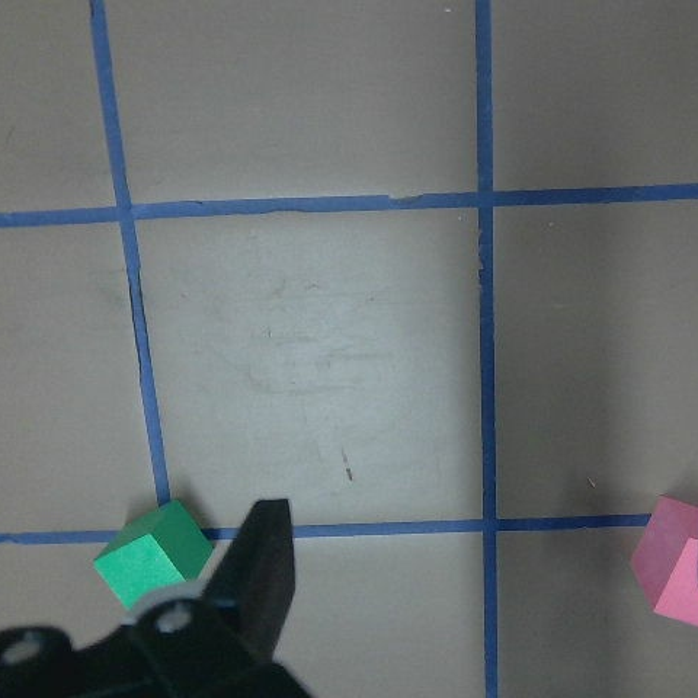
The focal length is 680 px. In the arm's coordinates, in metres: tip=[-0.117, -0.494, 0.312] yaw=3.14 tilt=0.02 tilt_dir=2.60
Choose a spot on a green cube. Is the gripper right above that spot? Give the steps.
Green cube: pixel (162, 548)
Going straight down, the gripper lands at: (464, 304)
Offset right in the image ~ -0.206 m
Offset up in the image ~ -0.155 m
Image right, in the arm's axes = (cos(yaw), sin(yaw)) = (cos(3.14), sin(3.14)) = (-1.000, 0.002)
Image up, in the arm's axes = (-sin(yaw), cos(yaw)) = (-0.002, -1.000)
Move = offset right * image right + offset up * image up = -0.206 * (-1.000, 0.002) + (-0.155) * (-0.002, -1.000) = (0.206, 0.155) m
Goal = tip + move = (-0.117, -0.494) + (0.206, 0.155) = (0.089, -0.339) m
Length of the move = sqrt(0.206**2 + 0.155**2) = 0.258 m
Lined up (within 0.02 m)? 0.258 >= 0.02, so no
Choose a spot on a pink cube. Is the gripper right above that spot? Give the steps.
Pink cube: pixel (665, 560)
Going straight down, the gripper lands at: (464, 304)
Offset right in the image ~ 0.133 m
Offset up in the image ~ -0.172 m
Image right, in the arm's axes = (cos(yaw), sin(yaw)) = (cos(3.14), sin(3.14)) = (-1.000, 0.002)
Image up, in the arm's axes = (-sin(yaw), cos(yaw)) = (-0.002, -1.000)
Move = offset right * image right + offset up * image up = 0.133 * (-1.000, 0.002) + (-0.172) * (-0.002, -1.000) = (-0.133, 0.172) m
Goal = tip + move = (-0.117, -0.494) + (-0.133, 0.172) = (-0.250, -0.322) m
Length of the move = sqrt((-0.133)**2 + 0.172**2) = 0.217 m
Lined up (within 0.02 m)? 0.217 >= 0.02, so no
